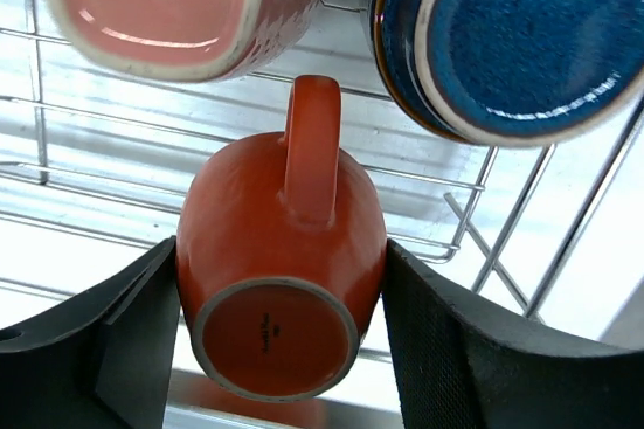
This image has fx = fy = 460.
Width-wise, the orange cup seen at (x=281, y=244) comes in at 54 mm.
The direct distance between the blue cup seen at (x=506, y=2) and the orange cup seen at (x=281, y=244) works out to 67 mm.
